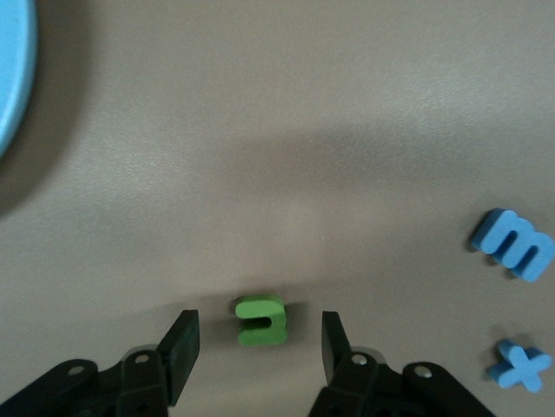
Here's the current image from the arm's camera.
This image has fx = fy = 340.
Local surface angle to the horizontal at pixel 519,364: 2°
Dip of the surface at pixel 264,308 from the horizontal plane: 6°
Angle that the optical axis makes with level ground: 82°
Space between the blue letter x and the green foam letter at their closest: 113 millimetres
